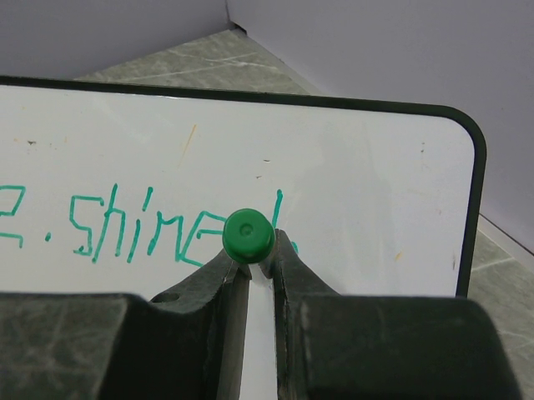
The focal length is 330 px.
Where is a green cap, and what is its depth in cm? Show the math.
Location: (247, 231)
Endpoints: (248, 208), (248, 262)
Apparent span = 262 - 208 = 54 px
Physical span: about 1.6 cm
Distance = focal length * physical span / apparent span = 330 * 1.6 / 54 = 9.8 cm
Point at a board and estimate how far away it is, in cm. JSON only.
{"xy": [125, 178], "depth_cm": 19.7}
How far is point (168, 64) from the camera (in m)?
0.589
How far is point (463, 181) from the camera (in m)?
0.171
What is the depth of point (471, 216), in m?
0.171
